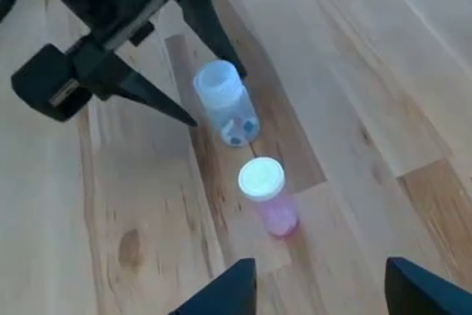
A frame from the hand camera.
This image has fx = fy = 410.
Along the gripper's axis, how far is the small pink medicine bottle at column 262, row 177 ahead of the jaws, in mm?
About 130 millimeters.
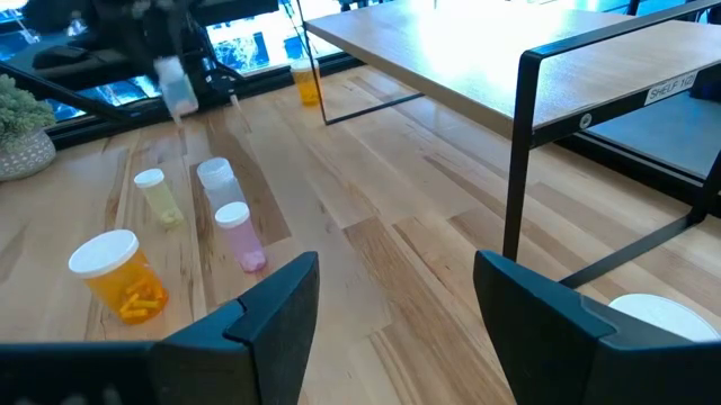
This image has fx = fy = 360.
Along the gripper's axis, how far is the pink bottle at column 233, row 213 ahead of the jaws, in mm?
About 177 millimeters.
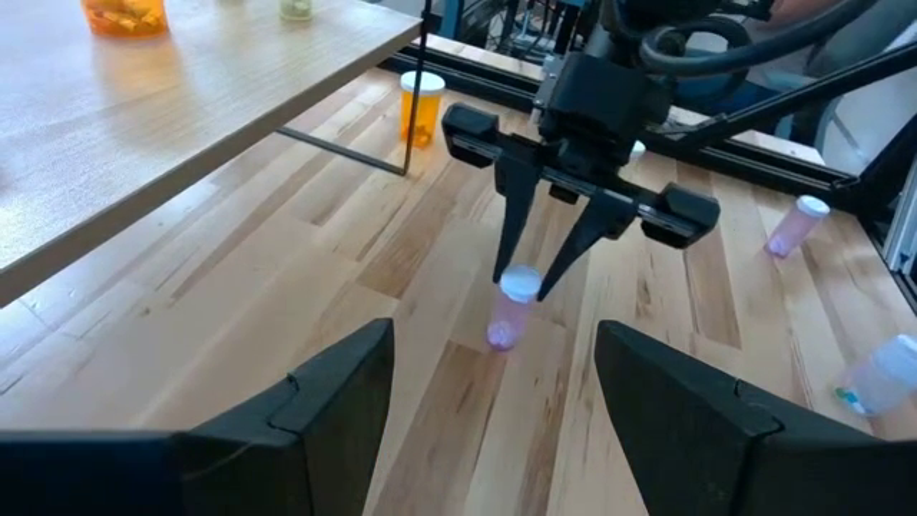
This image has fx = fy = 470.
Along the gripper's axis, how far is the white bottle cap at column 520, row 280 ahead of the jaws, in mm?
About 174 millimeters.
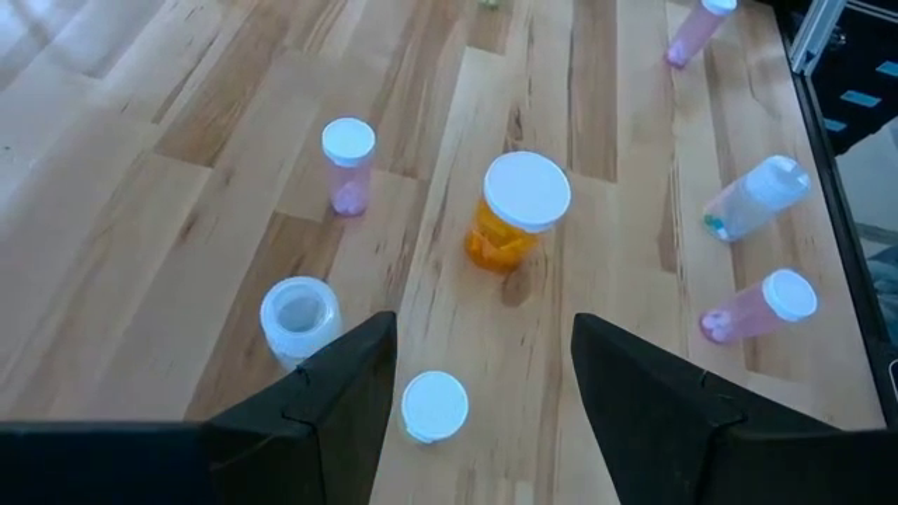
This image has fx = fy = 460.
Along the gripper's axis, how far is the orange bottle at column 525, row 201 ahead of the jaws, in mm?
About 127 millimeters.
